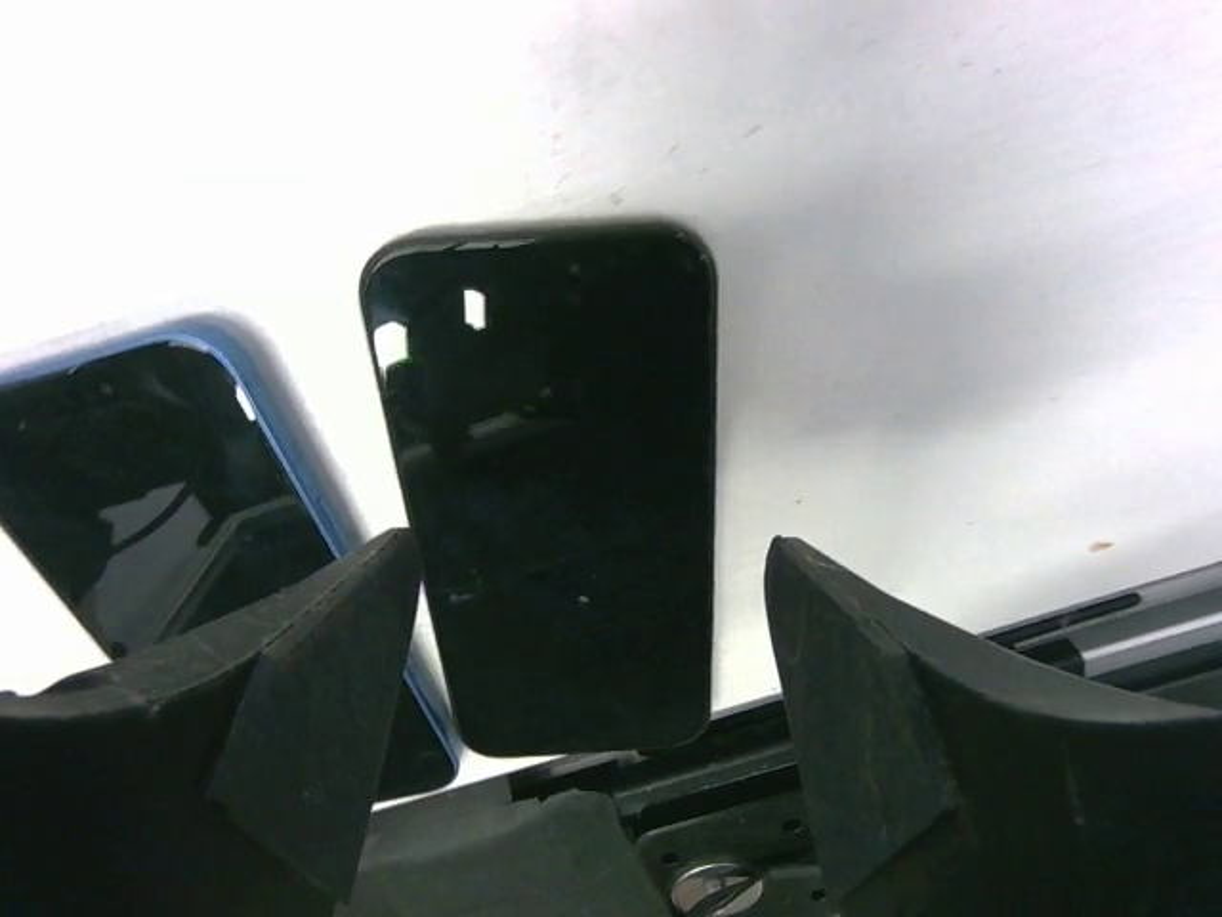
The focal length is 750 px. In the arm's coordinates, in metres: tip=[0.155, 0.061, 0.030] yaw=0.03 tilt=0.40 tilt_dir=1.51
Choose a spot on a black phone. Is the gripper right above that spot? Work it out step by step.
Black phone: at (554, 497)
Going straight down, the gripper lands at: (589, 487)
Offset right in the image ≈ -0.008 m
Offset up in the image ≈ -0.003 m
Image right, in the arm's axes = (cos(yaw), sin(yaw)) = (cos(0.03), sin(0.03)) = (1.000, 0.030)
Image up, in the arm's axes = (-sin(yaw), cos(yaw)) = (-0.030, 1.000)
Move = offset right * image right + offset up * image up = -0.008 * (1.000, 0.030) + (-0.003) * (-0.030, 1.000) = (-0.008, -0.003) m
Goal = tip + move = (0.155, 0.061) + (-0.008, -0.003) = (0.147, 0.058) m
Length of the move = sqrt((-0.008)^2 + (-0.003)^2) = 0.009 m
Lined up (within 0.02 m)? 0.009 < 0.02, so yes
